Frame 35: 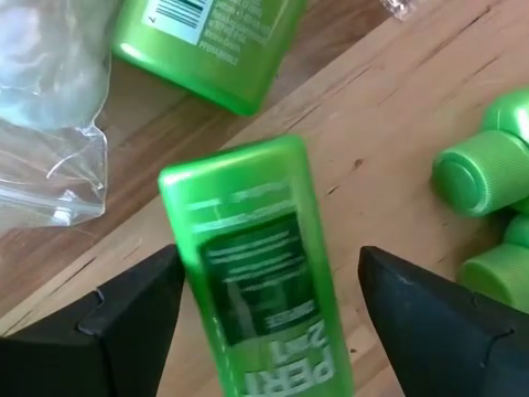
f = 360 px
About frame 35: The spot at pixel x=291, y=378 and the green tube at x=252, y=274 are 3 cm apart.
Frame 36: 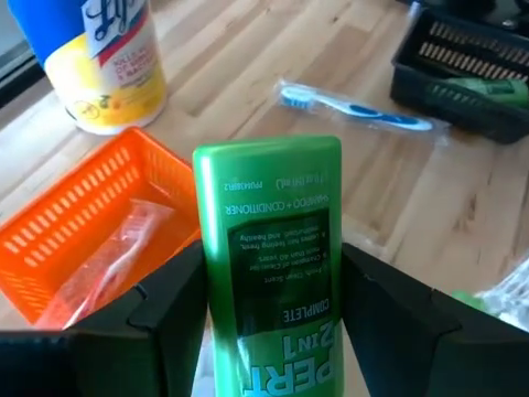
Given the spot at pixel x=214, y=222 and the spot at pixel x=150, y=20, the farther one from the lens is the spot at pixel x=150, y=20.
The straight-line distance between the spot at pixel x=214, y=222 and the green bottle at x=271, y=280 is 2 cm.
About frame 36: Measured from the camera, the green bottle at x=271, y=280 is 9 cm away.
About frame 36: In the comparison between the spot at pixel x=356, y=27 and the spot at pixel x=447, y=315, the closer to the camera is the spot at pixel x=447, y=315.
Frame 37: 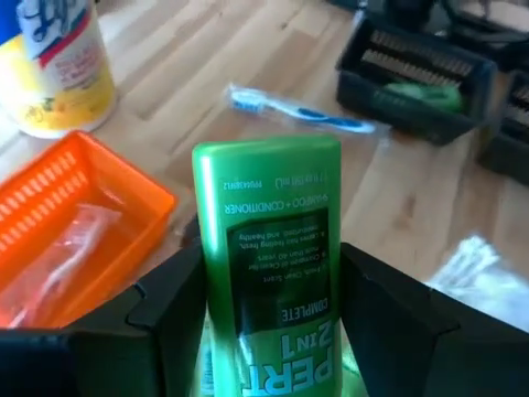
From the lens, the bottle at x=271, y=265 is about 9 cm away.
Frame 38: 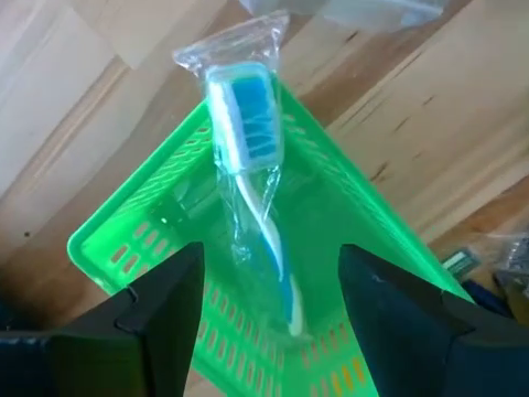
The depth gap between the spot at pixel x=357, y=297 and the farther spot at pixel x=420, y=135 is 10 cm.
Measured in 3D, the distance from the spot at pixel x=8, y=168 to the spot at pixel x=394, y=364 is 22 cm.
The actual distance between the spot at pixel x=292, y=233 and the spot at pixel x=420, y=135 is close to 8 cm.
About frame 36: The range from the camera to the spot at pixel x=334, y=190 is 9 cm.
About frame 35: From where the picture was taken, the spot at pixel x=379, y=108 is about 11 cm away.
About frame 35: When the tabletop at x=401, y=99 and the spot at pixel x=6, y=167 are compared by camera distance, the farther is the tabletop at x=401, y=99.
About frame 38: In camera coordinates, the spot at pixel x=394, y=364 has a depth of 8 cm.
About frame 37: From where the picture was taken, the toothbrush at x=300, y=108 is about 40 cm away.
